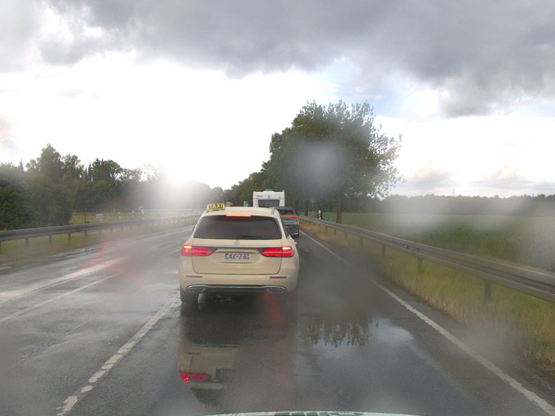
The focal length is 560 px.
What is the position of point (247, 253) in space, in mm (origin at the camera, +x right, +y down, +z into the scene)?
(-417, 603, 7868)

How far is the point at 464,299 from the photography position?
28.4ft

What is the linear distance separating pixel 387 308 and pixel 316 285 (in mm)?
1380

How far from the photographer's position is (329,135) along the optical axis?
181ft

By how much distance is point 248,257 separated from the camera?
7832 millimetres

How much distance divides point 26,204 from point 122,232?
18.8 metres

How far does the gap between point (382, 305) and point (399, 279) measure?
261cm

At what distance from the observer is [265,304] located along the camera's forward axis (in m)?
7.74

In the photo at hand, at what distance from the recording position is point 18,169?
4789 centimetres

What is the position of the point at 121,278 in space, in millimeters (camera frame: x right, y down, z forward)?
(-3289, 1428, 11916)

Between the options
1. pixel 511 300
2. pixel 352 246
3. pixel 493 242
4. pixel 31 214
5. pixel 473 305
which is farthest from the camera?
pixel 31 214

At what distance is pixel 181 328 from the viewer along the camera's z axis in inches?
302

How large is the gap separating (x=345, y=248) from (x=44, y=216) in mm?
37734

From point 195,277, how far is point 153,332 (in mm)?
884

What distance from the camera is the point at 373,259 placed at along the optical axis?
50.5ft

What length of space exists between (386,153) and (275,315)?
138 ft

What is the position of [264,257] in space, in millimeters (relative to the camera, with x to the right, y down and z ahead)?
(-186, 657, 7826)

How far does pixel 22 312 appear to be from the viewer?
320 inches

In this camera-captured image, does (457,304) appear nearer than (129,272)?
Yes

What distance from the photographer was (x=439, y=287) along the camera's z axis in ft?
31.9

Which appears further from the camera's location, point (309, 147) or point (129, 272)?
point (309, 147)

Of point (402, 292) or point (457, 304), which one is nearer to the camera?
point (457, 304)

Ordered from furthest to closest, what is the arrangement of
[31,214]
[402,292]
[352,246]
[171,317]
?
[31,214] > [352,246] > [402,292] > [171,317]
